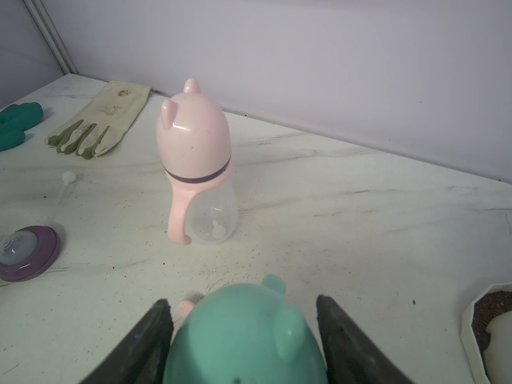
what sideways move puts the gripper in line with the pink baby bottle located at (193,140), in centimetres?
Just about 4.0 cm to the left.
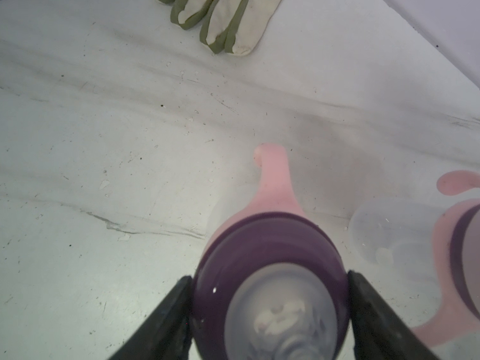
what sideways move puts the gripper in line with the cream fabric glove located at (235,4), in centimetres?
Just about 4.5 cm to the left.
